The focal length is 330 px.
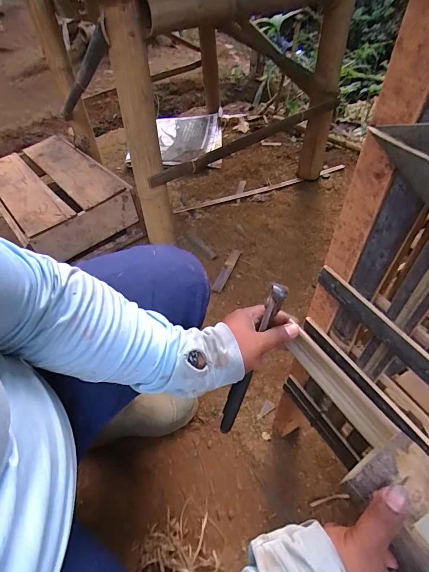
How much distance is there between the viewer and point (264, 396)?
30.50 inches

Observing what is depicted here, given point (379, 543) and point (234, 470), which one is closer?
point (379, 543)

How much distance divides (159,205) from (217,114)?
929mm

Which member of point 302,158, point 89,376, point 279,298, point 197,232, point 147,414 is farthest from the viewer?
point 302,158

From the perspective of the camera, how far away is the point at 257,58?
89.61 inches

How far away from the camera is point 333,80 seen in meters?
1.046

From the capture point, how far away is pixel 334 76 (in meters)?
1.065

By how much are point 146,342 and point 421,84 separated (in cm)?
31.7

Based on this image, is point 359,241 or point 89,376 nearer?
point 359,241

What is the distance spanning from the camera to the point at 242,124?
5.251 feet

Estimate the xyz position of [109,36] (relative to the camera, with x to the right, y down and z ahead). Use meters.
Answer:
(-0.208, -0.494, 0.616)

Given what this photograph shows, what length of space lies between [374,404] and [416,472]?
76mm

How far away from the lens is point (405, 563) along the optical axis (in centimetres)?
29.8

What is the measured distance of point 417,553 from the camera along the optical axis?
0.293 metres

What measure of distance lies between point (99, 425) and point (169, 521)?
303mm

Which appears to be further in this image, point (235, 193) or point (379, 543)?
point (235, 193)

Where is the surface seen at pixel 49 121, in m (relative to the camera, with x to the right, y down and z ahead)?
(-0.990, -0.986, 1.880)

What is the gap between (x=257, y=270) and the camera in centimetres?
103.2

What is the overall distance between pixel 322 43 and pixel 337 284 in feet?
3.336

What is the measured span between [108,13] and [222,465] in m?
0.907

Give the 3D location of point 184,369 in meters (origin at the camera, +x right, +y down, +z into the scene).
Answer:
(-0.034, 0.090, 0.367)

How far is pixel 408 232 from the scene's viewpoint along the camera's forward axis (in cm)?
26.8

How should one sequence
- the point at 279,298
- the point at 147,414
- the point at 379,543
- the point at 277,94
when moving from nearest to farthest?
the point at 379,543, the point at 279,298, the point at 147,414, the point at 277,94
